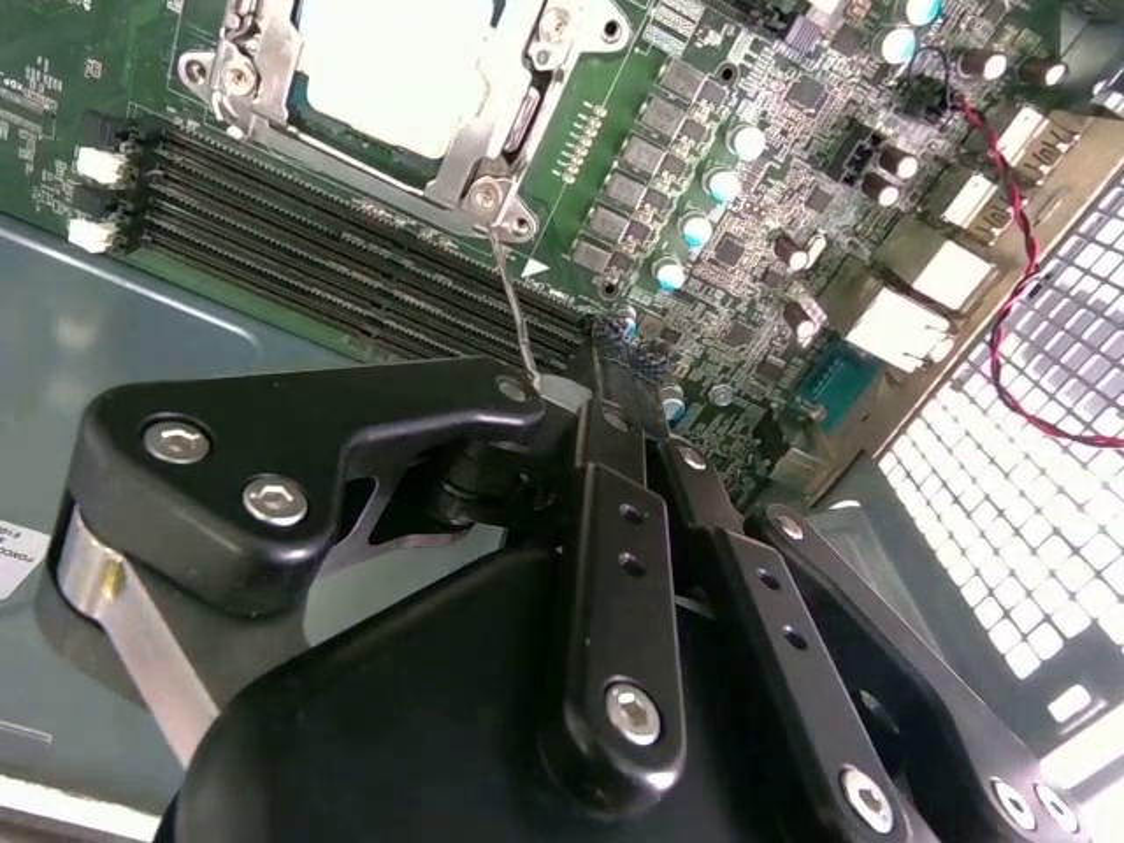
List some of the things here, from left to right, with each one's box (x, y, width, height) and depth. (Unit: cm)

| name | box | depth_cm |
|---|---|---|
| green motherboard | [0, 0, 1050, 501] | 19.4 |
| black RAM slot | [151, 179, 422, 183] | 20.9 |
| black RAM slot | [162, 128, 418, 197] | 19.1 |
| metal CPU socket bracket | [177, 0, 455, 242] | 17.6 |
| silver cylindrical capacitor | [727, 123, 40, 39] | 18.1 |
| silver cylindrical capacitor | [773, 234, 37, 38] | 19.4 |
| silver cylindrical capacitor | [783, 302, 35, 44] | 20.4 |
| silver cylindrical capacitor | [862, 172, 39, 35] | 18.6 |
| silver cylindrical capacitor | [878, 146, 42, 35] | 18.2 |
| silver cylindrical capacitor | [957, 49, 53, 32] | 17.2 |
| silver cylindrical capacitor | [1017, 58, 53, 30] | 17.0 |

